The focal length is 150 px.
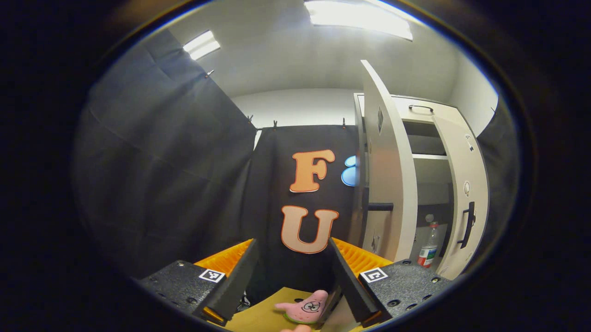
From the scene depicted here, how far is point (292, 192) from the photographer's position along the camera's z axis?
2.905ft

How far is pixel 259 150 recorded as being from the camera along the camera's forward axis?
103.5cm

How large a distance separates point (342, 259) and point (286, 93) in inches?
79.87

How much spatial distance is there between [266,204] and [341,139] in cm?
67.6

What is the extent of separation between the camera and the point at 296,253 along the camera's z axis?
0.752 metres

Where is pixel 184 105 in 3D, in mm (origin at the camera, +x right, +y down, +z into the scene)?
(-484, -316, 464)

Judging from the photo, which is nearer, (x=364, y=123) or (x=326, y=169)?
(x=364, y=123)

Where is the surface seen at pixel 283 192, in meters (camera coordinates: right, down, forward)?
(-0.064, 0.173, 0.902)

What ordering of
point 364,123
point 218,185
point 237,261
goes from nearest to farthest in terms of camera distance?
point 237,261 → point 364,123 → point 218,185

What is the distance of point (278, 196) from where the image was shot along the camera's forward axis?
0.904 metres

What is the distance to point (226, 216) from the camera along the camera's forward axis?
0.707 m

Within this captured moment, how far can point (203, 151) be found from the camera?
1.984 ft

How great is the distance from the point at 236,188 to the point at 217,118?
47.5cm

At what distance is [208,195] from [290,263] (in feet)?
2.184

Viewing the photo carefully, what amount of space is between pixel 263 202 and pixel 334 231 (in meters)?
0.478

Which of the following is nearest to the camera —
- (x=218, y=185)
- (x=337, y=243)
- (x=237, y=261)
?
(x=237, y=261)

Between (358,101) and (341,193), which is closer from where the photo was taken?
(358,101)

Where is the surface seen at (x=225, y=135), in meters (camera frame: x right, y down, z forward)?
(-0.395, -0.212, 0.763)

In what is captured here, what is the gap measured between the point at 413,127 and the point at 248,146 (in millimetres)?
974

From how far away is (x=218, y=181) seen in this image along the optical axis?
694 millimetres

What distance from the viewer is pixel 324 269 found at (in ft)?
2.208

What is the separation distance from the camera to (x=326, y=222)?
768mm

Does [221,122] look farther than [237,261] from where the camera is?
Yes
